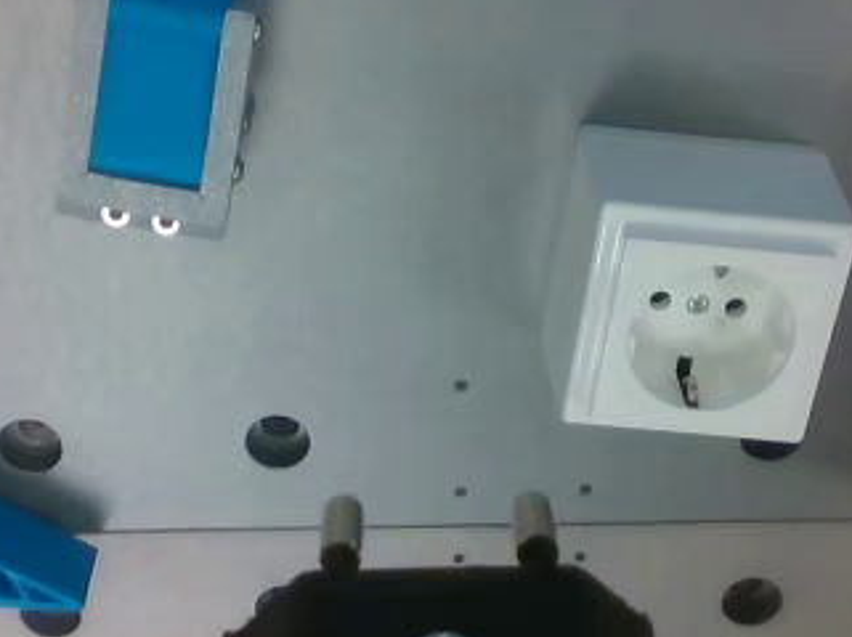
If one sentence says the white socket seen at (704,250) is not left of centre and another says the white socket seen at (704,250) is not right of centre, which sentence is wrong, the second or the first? the second
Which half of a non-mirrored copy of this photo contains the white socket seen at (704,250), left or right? right
